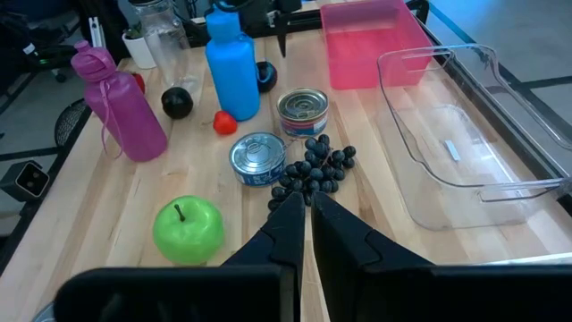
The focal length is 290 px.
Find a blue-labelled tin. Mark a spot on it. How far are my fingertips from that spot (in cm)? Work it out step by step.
Where the fingertips would meet: pixel (312, 208), depth: about 10.9 cm
Blue-labelled tin: pixel (256, 156), depth: about 42.8 cm
Ahead = object depth - fingertip depth = 42.8 - 10.9 = 31.9 cm
Right of the fingertips: about -5.0 cm
Down from the fingertips: about -2.3 cm
Total distance = sqrt(ahead^2 + right^2 + down^2) = sqrt(31.9^2 + (-5.0)^2 + (-2.3)^2) = 32.4 cm
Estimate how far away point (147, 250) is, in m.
0.379
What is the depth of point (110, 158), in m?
0.503
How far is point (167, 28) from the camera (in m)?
0.517
